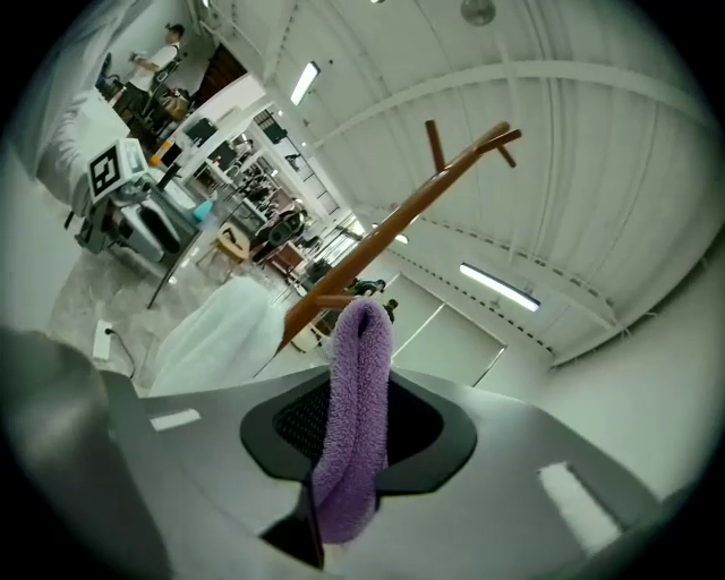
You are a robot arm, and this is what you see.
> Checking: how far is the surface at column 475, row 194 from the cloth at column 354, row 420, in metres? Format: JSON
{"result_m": 2.25}
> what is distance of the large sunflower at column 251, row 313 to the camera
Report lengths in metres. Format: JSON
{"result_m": null}
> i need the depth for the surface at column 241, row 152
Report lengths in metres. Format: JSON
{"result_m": 2.86}
